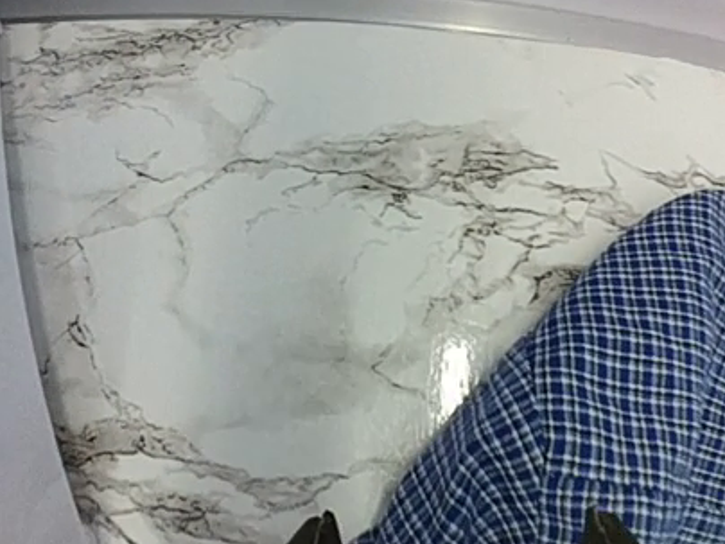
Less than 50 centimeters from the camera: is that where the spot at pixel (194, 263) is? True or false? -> true
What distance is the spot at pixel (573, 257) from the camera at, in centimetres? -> 22.7
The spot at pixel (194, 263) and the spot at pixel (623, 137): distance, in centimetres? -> 18.8
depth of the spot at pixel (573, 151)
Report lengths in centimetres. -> 24.1
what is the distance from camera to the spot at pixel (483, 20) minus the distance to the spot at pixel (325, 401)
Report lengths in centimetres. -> 5.2
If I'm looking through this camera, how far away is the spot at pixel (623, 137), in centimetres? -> 24.3
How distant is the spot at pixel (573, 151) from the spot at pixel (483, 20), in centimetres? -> 8.0
